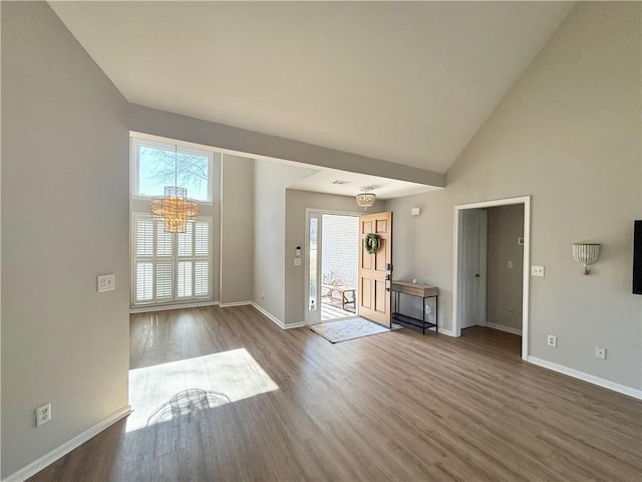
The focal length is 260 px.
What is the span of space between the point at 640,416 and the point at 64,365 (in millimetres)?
4822

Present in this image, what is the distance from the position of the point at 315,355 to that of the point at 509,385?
2.30 metres

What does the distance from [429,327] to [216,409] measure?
379 cm

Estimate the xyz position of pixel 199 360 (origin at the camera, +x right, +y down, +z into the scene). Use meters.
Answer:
(-1.63, 1.60, 3.53)

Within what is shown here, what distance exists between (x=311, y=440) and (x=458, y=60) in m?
3.99

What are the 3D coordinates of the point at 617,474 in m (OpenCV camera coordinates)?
(2.02, 1.59, 1.80)

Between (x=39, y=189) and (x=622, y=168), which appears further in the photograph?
(x=622, y=168)

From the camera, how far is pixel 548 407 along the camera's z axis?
2541 millimetres

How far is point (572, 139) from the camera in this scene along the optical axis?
3.18m

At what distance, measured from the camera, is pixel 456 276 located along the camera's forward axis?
4.42m

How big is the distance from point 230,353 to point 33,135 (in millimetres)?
3110

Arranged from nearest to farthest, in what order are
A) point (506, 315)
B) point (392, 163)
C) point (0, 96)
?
1. point (0, 96)
2. point (392, 163)
3. point (506, 315)

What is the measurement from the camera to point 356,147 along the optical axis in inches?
141

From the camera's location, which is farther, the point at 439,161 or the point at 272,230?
the point at 272,230

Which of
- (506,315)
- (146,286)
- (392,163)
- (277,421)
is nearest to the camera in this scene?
(277,421)

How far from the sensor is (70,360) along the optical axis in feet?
6.32

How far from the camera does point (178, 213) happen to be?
4.86 m

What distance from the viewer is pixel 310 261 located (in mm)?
5094

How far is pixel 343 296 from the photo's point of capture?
6.55 metres

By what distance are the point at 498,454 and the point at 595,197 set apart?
9.63 feet

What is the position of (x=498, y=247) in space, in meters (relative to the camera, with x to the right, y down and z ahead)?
(3.38, 0.12, 5.04)

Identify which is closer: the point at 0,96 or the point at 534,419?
the point at 0,96

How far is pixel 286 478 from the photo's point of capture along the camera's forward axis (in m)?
1.73
